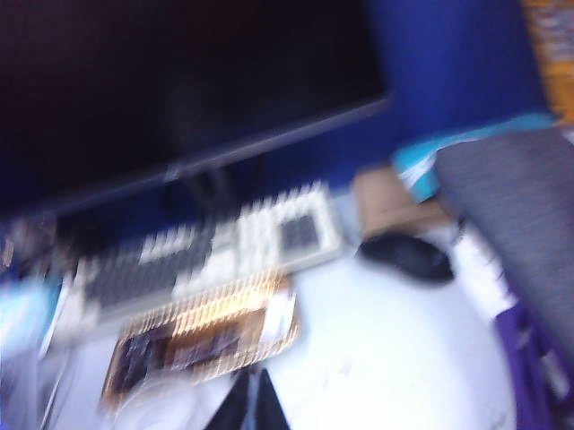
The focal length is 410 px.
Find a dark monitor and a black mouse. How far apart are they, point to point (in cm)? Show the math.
Dark monitor: pixel (180, 81), depth ~ 49.6 cm
Black mouse: pixel (405, 255), depth ~ 47.3 cm
Difference across the image ~ 33.9 cm
Depth difference = 49.6 - 47.3 = 2.3 cm
Total distance = sqrt(difference across the image**2 + depth difference**2) = sqrt(33.9**2 + 2.3**2) = 34.0 cm
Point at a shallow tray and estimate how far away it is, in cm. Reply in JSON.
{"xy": [202, 336], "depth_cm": 49.0}
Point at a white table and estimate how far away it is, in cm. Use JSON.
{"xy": [395, 340], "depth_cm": 41.7}
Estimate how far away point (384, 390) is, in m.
0.376
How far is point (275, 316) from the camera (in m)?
0.473
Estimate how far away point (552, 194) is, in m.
0.372
